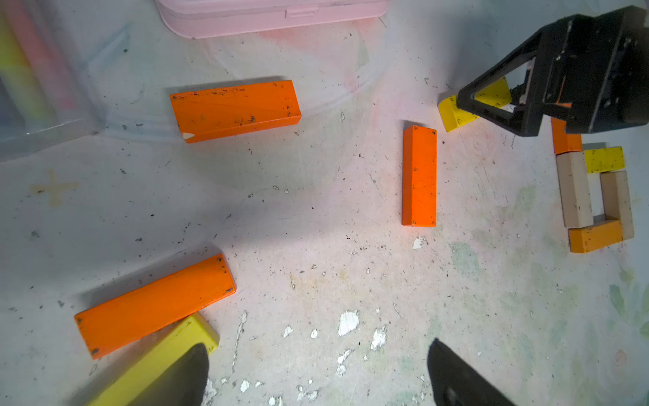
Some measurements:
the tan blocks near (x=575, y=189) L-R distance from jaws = 32 centimeters right
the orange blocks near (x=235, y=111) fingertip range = 15 centimeters
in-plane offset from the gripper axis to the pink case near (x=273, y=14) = 3 centimeters left / 14 centimeters up
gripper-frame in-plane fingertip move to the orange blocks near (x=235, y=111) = 6 centimeters left / 8 centimeters up
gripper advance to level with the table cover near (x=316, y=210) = 11 centimeters
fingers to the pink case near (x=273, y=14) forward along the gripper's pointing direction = 15 centimeters
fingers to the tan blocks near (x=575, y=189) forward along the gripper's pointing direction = 20 centimeters
